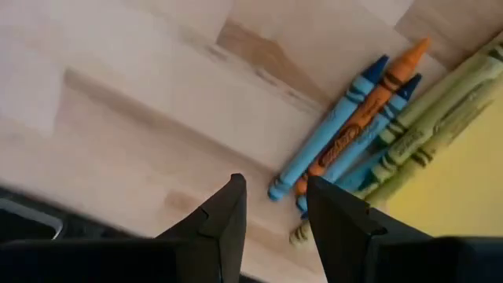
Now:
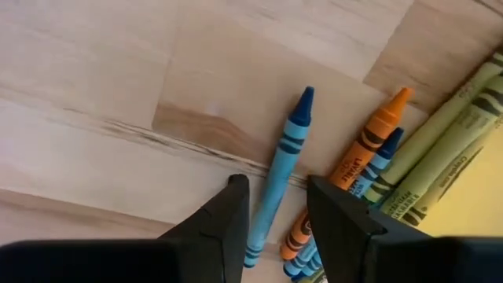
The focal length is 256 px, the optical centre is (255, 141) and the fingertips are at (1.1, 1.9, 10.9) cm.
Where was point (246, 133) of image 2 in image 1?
[290, 60]
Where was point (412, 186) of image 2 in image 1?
[423, 129]
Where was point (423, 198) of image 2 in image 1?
[433, 140]
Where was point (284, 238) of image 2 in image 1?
[301, 174]
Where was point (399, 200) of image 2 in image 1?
[410, 140]
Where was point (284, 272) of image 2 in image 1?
[296, 207]
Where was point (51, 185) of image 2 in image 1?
[126, 81]
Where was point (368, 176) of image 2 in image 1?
[385, 114]
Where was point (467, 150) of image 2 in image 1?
[477, 100]
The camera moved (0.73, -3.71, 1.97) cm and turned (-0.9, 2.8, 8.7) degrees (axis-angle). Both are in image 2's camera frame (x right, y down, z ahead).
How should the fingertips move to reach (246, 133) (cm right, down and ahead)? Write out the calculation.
Same point in image 1: (290, 60)
Lens distortion: small
Corrected for the turn = (290, 60) rotated by (0.9, -2.8, -8.7) degrees = (265, 52)
Shift in y = 52 - 133 = -81 px
Pixels from centre = 52 - 141 = -89 px
Depth = (focal length × move down - pixels from centre × move ahead) / shift = (256 × (-3.71) - (-89) × 1.97) / (-81) = (-949.76 - (-175.33)) / (-81) = -774.43 / (-81) = 9.6 cm
Right of the camera = (x - centre x) × depth / focal length = (246 - 255) × 9.6 / 256 = -0.3 cm
Down from the camera = (y - centre y) × depth / focal length = (133 - 141) × 9.6 / 256 = -0.3 cm
Offset = (right, down, depth) - fingertips = (-0.3, -0.3, 9.6) - (1.1, 1.9, 10.9) = (-1.4, -2.2, -1.3) cm
Between the fingers? no
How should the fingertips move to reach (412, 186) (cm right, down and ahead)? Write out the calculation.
Same point in image 1: (423, 129)
Lens distortion: small
Corrected for the turn = (423, 129) rotated by (0.9, -2.8, -8.7) degrees = (402, 102)
Shift in y = 102 - 186 = -84 px
Pixels from centre = 102 - 141 = -39 px
Depth = (focal length × move down - pixels from centre × move ahead) / shift = (256 × (-3.71) - (-39) × 1.97) / (-84) = (-949.76 - (-76.83)) / (-84) = -872.93 / (-84) = 10.4 cm
Right of the camera = (x - centre x) × depth / focal length = (412 - 255) × 10.4 / 256 = 6.4 cm
Down from the camera = (y - centre y) × depth / focal length = (186 - 141) × 10.4 / 256 = 1.8 cm
Offset = (right, down, depth) - fingertips = (6.4, 1.8, 10.4) - (1.1, 1.9, 10.9) = (5.3, -0.1, -0.5) cm
Between the fingers? no
